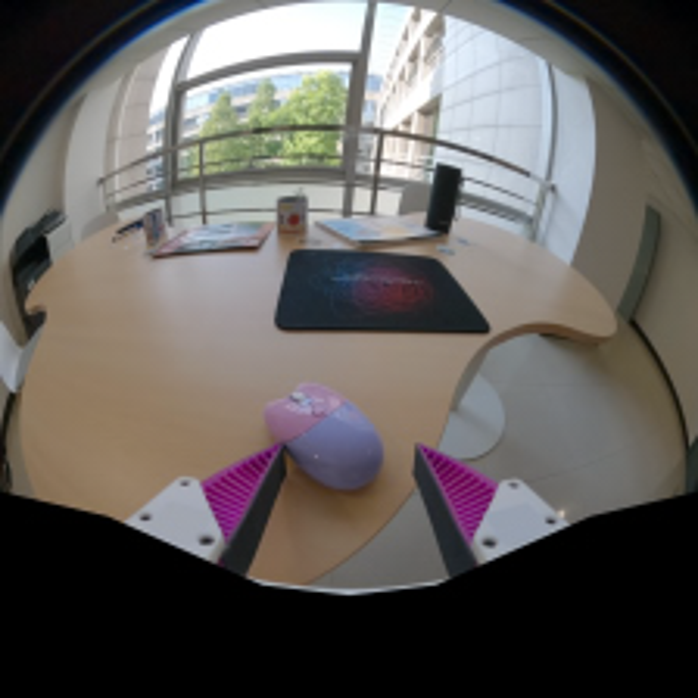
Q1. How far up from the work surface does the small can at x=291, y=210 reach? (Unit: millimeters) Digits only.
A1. 82

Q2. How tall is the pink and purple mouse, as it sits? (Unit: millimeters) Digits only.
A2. 40

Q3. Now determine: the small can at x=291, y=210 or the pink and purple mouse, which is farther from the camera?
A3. small can

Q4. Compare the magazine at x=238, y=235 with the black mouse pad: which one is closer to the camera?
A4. black mouse pad

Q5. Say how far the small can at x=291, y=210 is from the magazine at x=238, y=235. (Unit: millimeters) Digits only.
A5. 137

